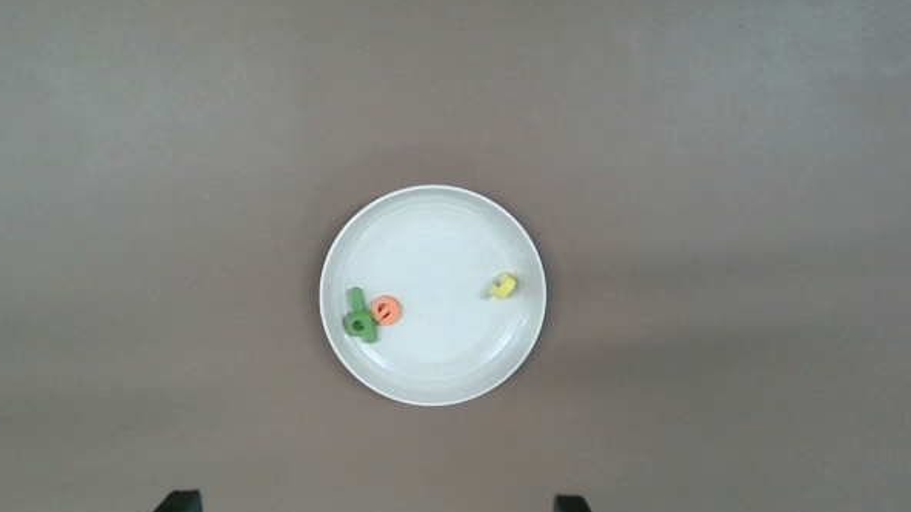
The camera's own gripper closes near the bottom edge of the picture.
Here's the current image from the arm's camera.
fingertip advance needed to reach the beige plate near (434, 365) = 38.7 centimetres
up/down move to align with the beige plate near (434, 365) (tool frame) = down 5.4 centimetres
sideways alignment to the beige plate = right 2.6 centimetres
